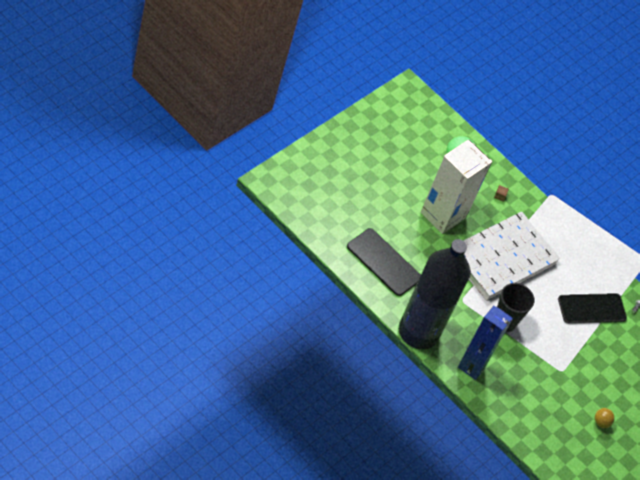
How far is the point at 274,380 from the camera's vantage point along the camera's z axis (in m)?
4.414

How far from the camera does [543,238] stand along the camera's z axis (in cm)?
369.2

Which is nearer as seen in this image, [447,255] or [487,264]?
[447,255]

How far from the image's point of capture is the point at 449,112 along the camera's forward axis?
152.32 inches

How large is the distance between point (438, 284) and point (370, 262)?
301 millimetres

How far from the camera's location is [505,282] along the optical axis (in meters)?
3.607

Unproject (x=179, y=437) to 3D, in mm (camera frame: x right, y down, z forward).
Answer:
(-344, 484, 4270)

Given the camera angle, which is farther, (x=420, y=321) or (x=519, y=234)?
(x=519, y=234)

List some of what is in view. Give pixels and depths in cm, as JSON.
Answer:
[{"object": "box", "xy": [484, 342], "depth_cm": 338.7}, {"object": "bottle", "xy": [435, 296], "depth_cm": 334.6}]

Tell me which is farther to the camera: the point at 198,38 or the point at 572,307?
the point at 198,38

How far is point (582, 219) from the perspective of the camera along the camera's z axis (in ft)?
12.378

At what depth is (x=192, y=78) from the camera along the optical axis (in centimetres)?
463.6

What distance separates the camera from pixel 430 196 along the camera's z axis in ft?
11.939

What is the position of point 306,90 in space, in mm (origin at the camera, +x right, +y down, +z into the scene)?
(-39, -427, 4971)

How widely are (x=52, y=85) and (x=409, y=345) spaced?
1.714m

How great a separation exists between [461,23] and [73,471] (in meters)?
1.907

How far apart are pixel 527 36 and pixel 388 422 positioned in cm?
144.6

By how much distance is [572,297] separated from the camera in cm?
363.9
